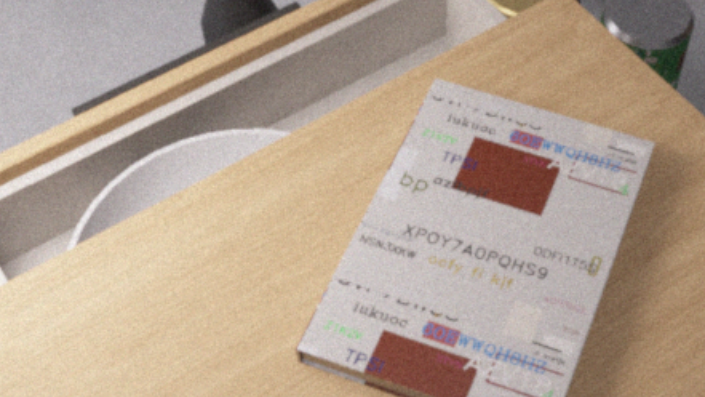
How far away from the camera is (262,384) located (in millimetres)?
536

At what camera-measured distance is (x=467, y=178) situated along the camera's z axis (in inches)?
23.12

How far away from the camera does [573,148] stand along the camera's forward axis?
59.6 cm

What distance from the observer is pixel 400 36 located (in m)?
0.754

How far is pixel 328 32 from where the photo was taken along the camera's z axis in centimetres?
71.4

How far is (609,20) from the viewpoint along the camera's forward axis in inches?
35.06
